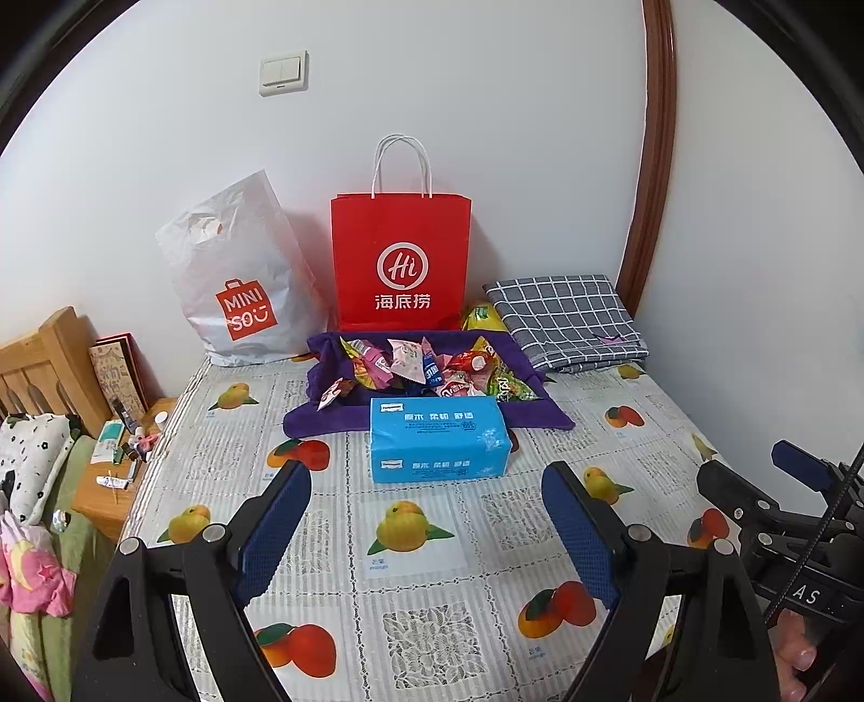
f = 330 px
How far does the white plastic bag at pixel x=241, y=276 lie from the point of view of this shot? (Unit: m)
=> ~0.438 m
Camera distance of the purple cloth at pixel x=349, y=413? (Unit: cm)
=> ~41.0 cm
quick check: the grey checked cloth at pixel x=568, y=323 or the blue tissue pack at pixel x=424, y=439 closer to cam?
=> The blue tissue pack
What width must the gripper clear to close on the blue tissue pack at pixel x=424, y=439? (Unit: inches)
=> ~3.8 in
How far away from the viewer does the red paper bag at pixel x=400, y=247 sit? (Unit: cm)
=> ~50.5 cm
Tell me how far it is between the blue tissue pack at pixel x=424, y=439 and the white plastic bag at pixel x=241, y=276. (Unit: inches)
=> ~14.5 in
